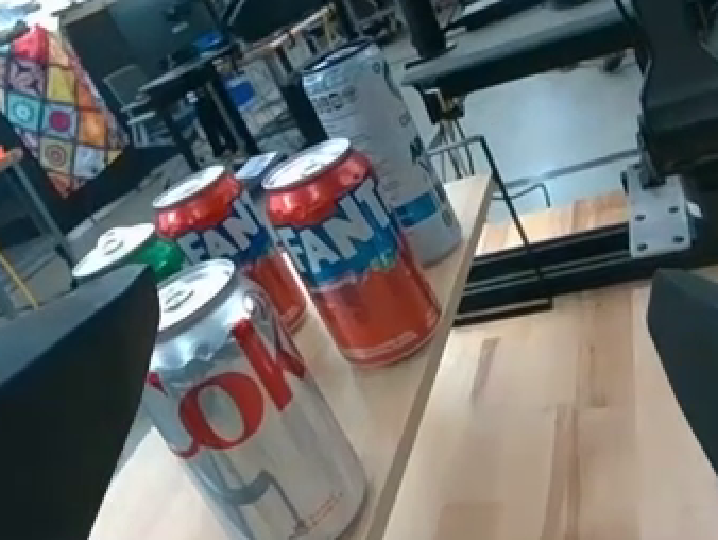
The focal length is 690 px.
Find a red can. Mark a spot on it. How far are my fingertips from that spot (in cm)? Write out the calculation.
Where the fingertips would meet: at (407, 296), depth ≈ 11.0 cm
Red can: at (207, 220), depth ≈ 44.5 cm
Ahead = object depth - fingertip depth = 44.5 - 11.0 = 33.5 cm
Right of the fingertips ≈ -9.8 cm
Down from the fingertips ≈ 0.9 cm
Straight-line distance = √(ahead² + right² + down²) = √(33.5² + (-9.8)² + 0.9²) = 34.9 cm
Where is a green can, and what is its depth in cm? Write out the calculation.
Position in the image: (132, 245)
Edge pixels: (90, 252), (181, 252)
Apparent size = 181 - 90 = 91 px
Actual size ≈ 5.4 cm
Depth = focal length × actual size / apparent size = 690 × 5.4 / 91 = 40.9 cm
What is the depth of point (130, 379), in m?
0.095
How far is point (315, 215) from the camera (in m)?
0.359
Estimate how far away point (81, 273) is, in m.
0.383
